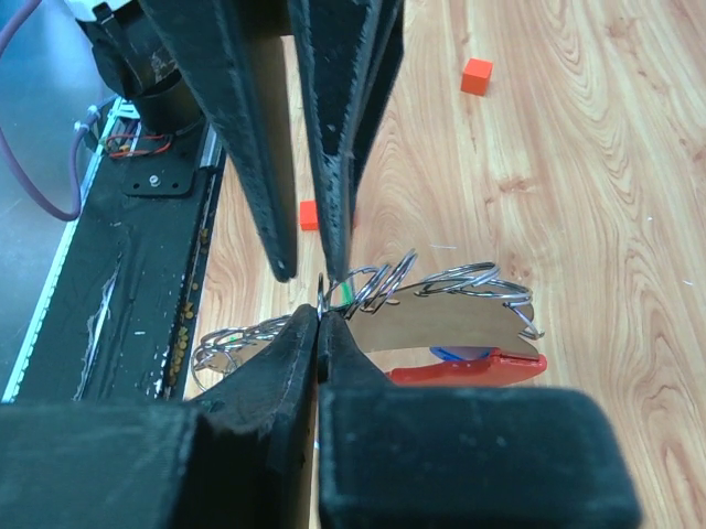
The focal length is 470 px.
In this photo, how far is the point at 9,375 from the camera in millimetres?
381

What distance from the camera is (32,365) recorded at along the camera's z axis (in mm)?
384

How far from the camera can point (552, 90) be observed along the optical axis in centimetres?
50.4

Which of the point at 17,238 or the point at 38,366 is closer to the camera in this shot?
the point at 38,366

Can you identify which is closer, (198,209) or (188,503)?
(188,503)

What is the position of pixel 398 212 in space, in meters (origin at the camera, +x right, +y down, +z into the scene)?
(0.042, -0.049, 0.442)

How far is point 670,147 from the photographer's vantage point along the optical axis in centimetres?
46.2

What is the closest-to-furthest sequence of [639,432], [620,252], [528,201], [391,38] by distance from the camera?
[391,38] → [639,432] → [620,252] → [528,201]

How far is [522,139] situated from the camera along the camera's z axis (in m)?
0.475

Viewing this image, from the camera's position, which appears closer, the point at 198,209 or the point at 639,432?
the point at 639,432

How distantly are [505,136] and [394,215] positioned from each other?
0.147m

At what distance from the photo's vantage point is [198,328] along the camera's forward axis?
396 mm

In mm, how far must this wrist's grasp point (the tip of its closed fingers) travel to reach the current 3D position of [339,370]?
57

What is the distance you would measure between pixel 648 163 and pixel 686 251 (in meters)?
0.097

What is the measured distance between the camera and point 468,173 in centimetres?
45.8

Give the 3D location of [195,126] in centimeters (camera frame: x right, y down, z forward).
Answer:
(-16.5, -14.5, 49.0)

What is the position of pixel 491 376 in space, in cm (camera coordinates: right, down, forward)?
(5.1, 4.1, 17.6)

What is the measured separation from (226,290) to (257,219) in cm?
30.4

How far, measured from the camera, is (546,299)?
1.294 ft

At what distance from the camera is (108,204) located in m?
0.457

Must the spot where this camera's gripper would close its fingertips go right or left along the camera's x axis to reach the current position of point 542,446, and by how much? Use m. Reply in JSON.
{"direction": "right", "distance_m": 0.023}

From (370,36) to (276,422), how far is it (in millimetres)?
76

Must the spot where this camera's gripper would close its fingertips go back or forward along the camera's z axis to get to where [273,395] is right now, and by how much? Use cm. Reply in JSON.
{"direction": "back", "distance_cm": 6.9}

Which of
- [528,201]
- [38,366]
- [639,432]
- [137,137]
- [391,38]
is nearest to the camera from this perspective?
[391,38]

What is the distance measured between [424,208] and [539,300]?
0.424 feet

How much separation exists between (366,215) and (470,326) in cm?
29.2

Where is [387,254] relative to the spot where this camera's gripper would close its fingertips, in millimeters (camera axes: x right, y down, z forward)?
(41, -26, 272)
